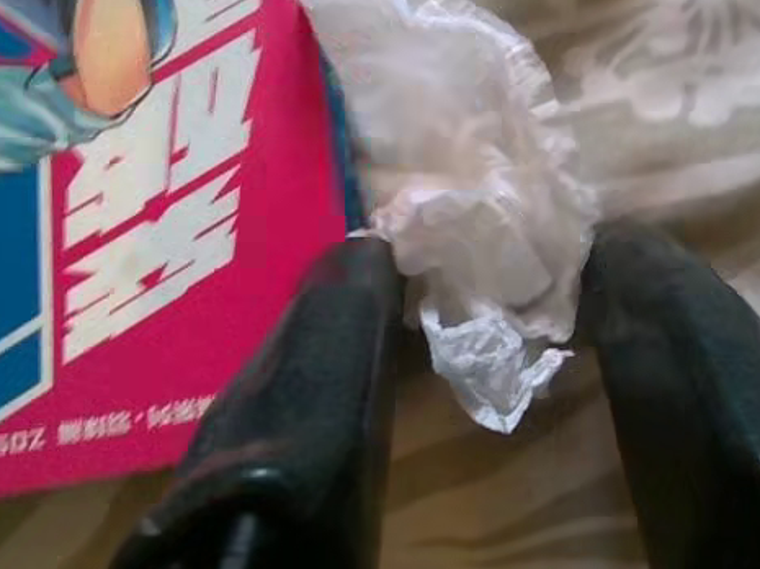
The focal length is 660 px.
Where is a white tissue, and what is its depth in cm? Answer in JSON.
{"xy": [484, 211], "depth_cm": 10.3}
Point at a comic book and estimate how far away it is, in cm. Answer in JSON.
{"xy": [146, 169], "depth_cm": 10.8}
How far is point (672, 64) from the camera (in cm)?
10.7
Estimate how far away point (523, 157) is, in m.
0.11
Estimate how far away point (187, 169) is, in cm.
10.7
